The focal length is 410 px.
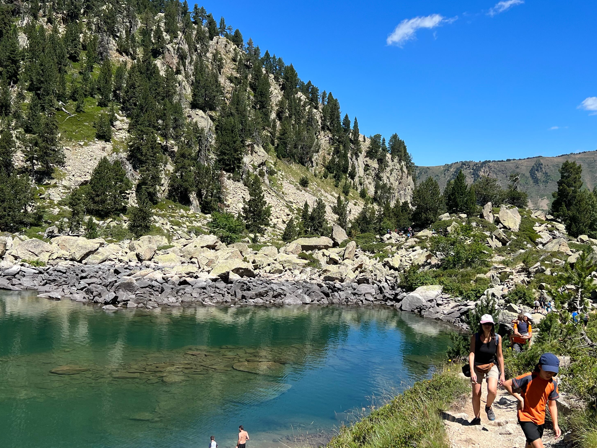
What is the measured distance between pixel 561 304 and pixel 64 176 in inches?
2854

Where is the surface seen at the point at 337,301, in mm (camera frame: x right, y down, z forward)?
(4688, 9376, 48906)

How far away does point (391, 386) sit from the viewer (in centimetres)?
2193

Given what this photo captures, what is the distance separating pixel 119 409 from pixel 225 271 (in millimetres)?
29572

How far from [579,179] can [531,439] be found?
8840cm

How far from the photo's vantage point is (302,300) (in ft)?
156

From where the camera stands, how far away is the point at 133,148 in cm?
7669

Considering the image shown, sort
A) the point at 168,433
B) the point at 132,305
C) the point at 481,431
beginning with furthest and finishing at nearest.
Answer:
the point at 132,305 → the point at 168,433 → the point at 481,431

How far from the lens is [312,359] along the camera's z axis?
2763 centimetres

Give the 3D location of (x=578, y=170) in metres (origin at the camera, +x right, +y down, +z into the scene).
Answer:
(51.40, -9.57, 77.70)

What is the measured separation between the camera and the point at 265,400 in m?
20.2

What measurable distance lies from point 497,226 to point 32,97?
85.9m

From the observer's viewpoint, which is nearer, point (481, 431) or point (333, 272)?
point (481, 431)

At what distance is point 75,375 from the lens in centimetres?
2183

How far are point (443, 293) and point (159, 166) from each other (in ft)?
175

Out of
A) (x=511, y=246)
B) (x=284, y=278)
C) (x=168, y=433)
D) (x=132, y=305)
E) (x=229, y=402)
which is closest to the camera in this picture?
(x=168, y=433)

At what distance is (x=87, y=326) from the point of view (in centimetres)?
3170

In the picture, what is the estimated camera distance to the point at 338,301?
48938 mm

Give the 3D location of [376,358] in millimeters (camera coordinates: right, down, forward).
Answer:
(5334, 9307, 27963)

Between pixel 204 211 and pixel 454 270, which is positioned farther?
pixel 204 211

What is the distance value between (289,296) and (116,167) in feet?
130

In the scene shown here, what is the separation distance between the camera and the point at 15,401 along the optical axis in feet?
60.4

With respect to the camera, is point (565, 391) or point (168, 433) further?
point (168, 433)
